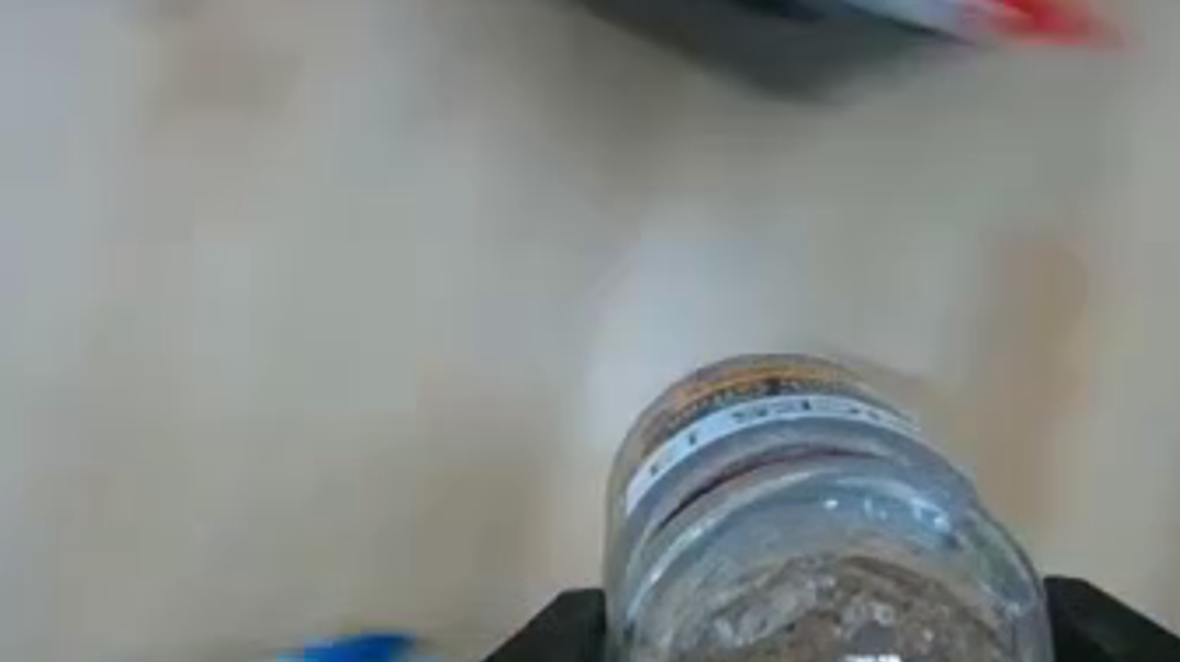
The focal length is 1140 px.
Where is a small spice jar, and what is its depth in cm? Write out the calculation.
Location: (831, 653)
Endpoints: (611, 618), (1045, 618)
Size in pixels = 1045 - 611 = 434 px
Physical size ≈ 3.5 cm
Distance = focal length · physical size / size in pixels = 1140 · 3.5 / 434 = 9.2 cm
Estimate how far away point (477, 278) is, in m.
0.282
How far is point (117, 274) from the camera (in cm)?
26.0
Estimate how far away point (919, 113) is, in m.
0.313
